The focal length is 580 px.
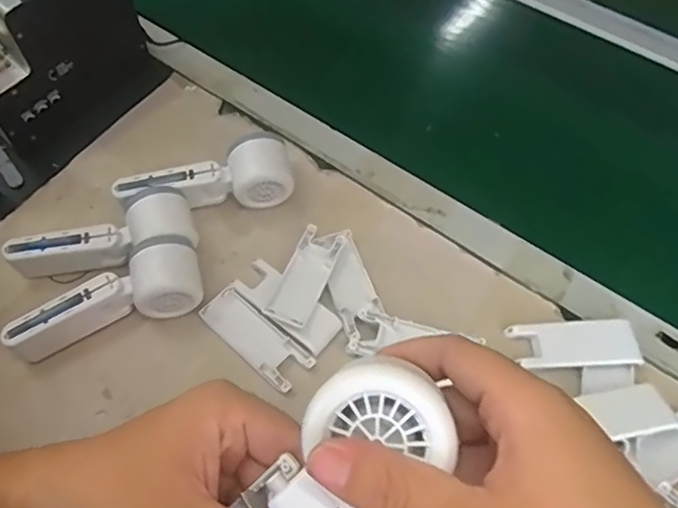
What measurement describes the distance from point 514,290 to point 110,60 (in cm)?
46.3

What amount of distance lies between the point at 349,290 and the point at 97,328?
0.738ft

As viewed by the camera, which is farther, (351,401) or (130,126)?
(130,126)

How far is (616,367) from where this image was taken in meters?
0.49

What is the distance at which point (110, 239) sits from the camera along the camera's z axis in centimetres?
49.2

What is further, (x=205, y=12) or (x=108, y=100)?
(x=205, y=12)

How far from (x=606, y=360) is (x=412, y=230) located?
0.645ft

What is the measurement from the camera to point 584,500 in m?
0.19

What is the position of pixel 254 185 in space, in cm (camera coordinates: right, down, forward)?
(-8.0, -6.3, 52.7)

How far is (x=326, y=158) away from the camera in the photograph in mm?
590

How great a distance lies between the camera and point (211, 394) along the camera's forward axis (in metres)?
0.26

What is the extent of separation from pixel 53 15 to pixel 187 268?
269 mm

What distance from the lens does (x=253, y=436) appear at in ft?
0.83

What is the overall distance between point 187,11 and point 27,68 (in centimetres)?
108.6

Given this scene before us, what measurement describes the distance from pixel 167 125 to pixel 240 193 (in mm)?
153

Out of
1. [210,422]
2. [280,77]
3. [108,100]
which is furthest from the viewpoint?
[280,77]

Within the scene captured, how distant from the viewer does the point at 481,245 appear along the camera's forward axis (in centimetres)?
55.7

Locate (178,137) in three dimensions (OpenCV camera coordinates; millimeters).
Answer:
(-176, -126, 613)

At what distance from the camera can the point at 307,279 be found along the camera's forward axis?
1.693ft

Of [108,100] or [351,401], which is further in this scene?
[108,100]

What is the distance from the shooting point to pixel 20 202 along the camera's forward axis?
563 mm

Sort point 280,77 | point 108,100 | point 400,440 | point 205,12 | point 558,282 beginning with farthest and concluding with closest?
point 280,77
point 205,12
point 108,100
point 558,282
point 400,440

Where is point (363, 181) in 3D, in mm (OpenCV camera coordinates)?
(22, -73, 587)
